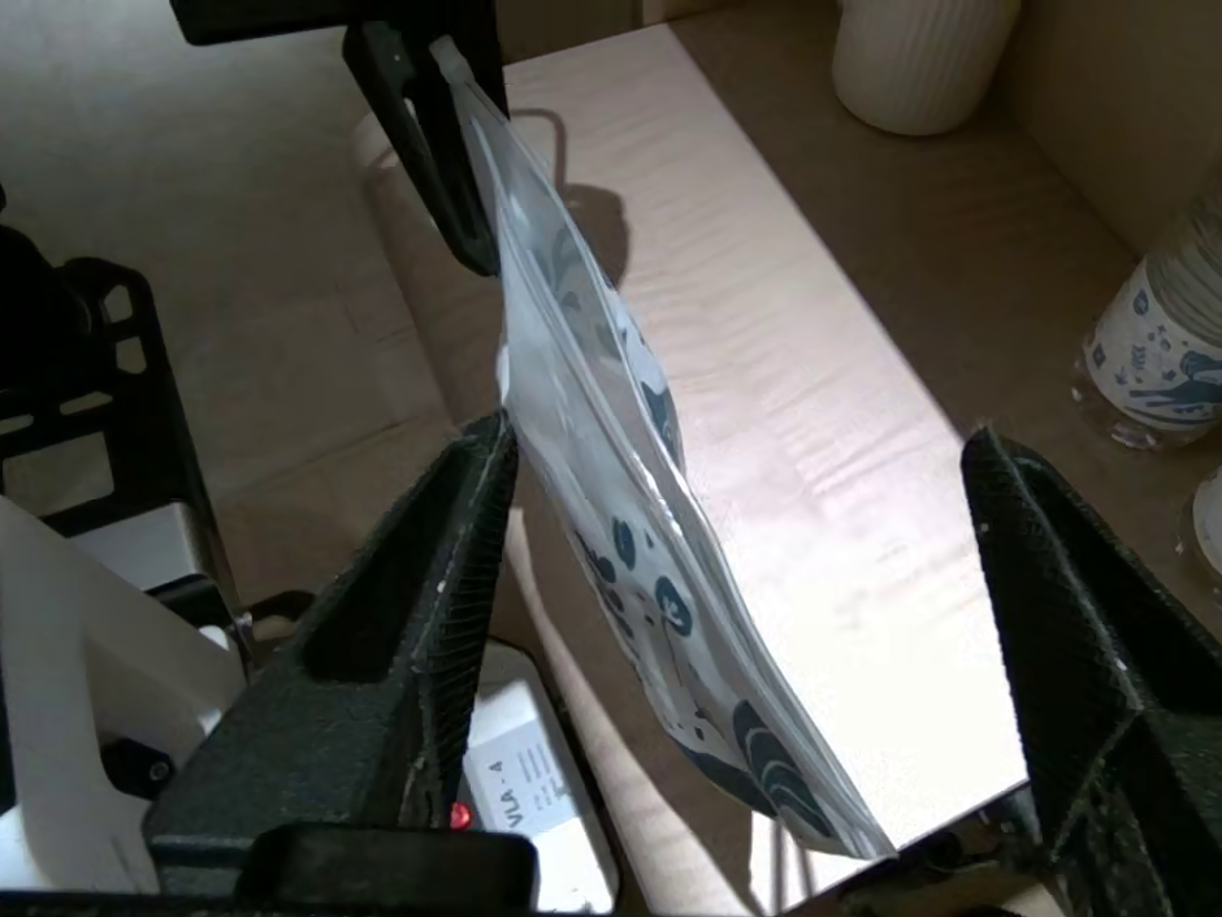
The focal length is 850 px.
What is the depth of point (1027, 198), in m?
0.463
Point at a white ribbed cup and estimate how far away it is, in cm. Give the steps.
Pixel: (919, 47)
Edge pixels: (833, 67), (995, 67)
Apparent size = 995 - 833 = 162 px
True size: about 8.7 cm
Depth = focal length * true size / apparent size = 850 * 8.7 / 162 = 45.6 cm
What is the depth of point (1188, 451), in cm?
39.1
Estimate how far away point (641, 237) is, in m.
0.441
